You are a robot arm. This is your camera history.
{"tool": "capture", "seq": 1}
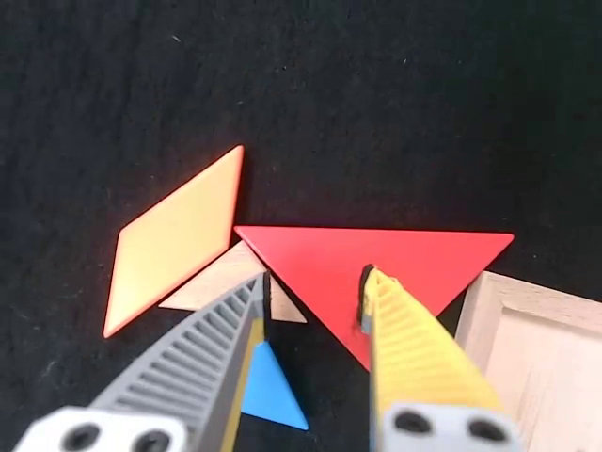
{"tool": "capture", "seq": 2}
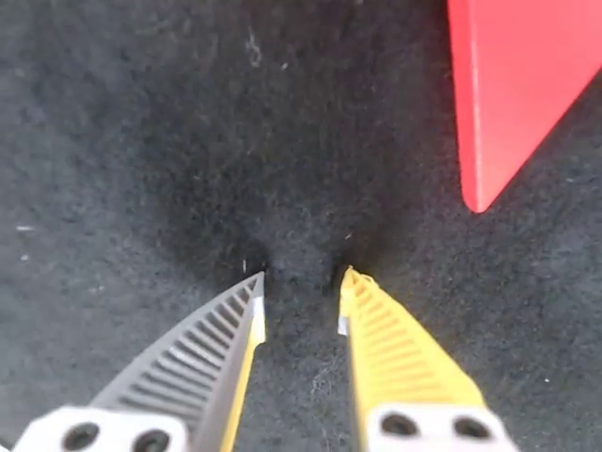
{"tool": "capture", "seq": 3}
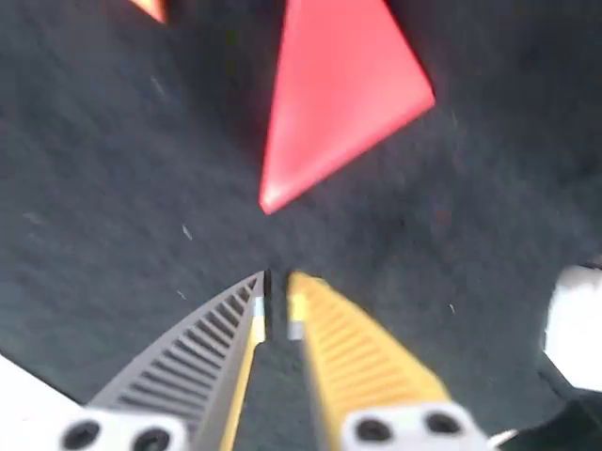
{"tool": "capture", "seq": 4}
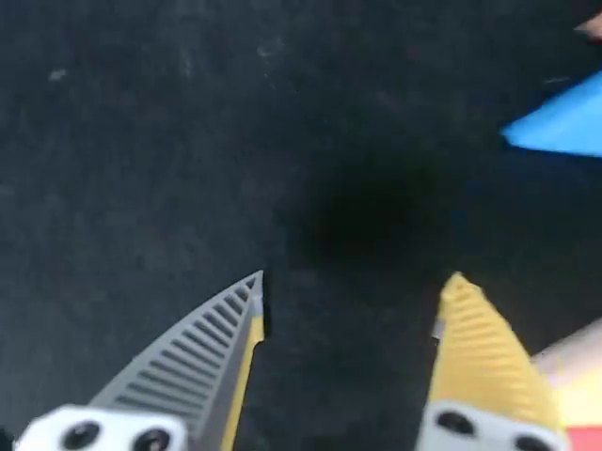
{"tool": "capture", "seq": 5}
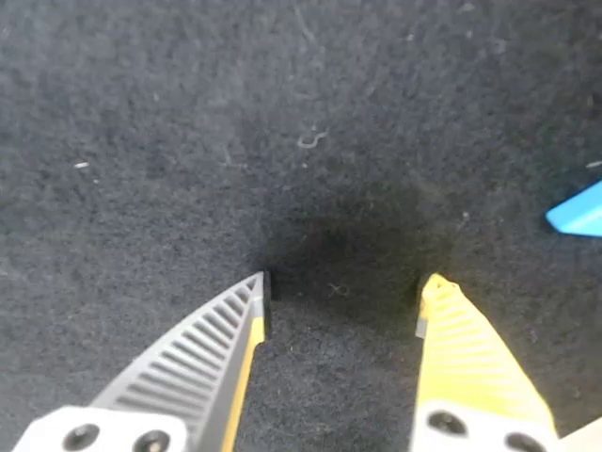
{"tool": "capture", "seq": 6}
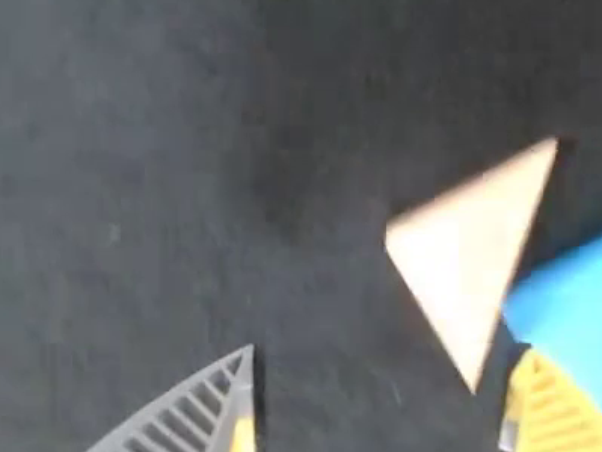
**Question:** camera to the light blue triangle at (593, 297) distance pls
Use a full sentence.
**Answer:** From where the picture was taken, the light blue triangle at (593, 297) is about 5.1 inches away.

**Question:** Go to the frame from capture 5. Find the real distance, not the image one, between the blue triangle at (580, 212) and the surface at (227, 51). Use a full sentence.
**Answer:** The segment joining the blue triangle at (580, 212) and the surface at (227, 51) has a length of 3.1 inches.

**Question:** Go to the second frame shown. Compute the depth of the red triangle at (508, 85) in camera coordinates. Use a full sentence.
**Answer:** Measured from the camera, the red triangle at (508, 85) is 3.7 inches away.

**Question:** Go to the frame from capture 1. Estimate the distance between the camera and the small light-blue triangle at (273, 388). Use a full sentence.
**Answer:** From where the picture was taken, the small light-blue triangle at (273, 388) is about 5.4 inches away.

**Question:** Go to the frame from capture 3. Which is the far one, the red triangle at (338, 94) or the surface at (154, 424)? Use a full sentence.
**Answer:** Measured from the camera, the farther of the red triangle at (338, 94) and the surface at (154, 424) is the red triangle at (338, 94).

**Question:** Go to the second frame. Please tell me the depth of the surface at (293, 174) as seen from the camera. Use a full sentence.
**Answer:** The distance from the camera to the surface at (293, 174) is 4.1 inches.

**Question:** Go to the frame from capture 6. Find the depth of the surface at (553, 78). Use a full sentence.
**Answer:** The surface at (553, 78) sits 4.9 inches from the camera.

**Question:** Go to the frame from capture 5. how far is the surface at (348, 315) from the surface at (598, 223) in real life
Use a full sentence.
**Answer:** The surface at (348, 315) lies at a distance from the surface at (598, 223) of about 2.4 inches.

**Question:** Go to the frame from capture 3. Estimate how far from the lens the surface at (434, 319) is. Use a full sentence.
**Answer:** The distance between the lens and the surface at (434, 319) is 7.4 inches.

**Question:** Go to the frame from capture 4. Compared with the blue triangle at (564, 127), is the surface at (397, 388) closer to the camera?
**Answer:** No

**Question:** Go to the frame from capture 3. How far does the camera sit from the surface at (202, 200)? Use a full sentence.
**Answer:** Along the camera's viewing axis, the surface at (202, 200) is 6.2 inches out.

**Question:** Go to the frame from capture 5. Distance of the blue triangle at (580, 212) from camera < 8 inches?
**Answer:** Yes

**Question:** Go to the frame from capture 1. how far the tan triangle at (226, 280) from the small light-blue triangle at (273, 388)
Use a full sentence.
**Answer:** The vector from the tan triangle at (226, 280) to the small light-blue triangle at (273, 388) has a length of 1.5 inches.

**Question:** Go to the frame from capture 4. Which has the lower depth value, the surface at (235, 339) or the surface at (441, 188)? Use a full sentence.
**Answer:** Of the surface at (441, 188) and the surface at (235, 339), the one nearer the lens is the surface at (235, 339).

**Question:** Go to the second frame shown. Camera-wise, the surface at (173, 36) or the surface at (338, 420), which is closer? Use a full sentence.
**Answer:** Comparing the surface at (173, 36) and the surface at (338, 420), the smaller distance from the camera belongs to the surface at (173, 36).

